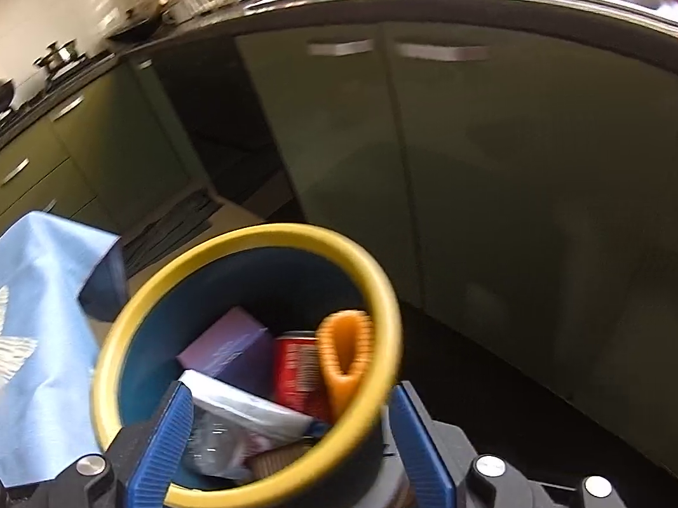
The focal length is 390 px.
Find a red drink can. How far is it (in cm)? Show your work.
Position in the image: (298, 385)
Edges: (287, 332), (303, 413)
Span in pixels = sqrt((303 - 287)^2 + (413 - 332)^2) = 83 px
Actual span: about 6.8 cm
Depth = focal length * actual span / span in pixels = 390 * 6.8 / 83 = 32.0 cm
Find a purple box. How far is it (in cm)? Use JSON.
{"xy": [231, 351], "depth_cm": 33.4}
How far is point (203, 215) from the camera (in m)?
1.63
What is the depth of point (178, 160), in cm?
163.7
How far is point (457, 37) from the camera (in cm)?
35.9
